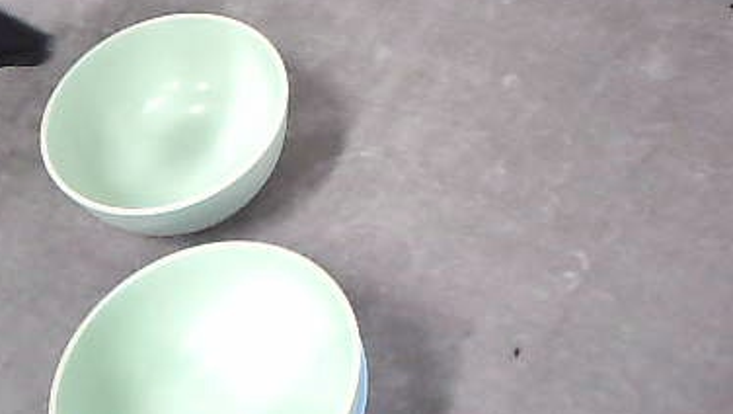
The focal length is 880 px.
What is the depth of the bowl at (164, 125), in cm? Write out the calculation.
True size ≈ 13.4 cm
Edge pixels: (41, 124), (285, 124)
Apparent size = 285 − 41 = 244 px
Depth = focal length × true size / apparent size = 880 × 13.4 / 244 = 48.3 cm
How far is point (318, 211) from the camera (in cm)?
47.7
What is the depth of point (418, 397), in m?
0.412
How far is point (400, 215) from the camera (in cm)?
46.2
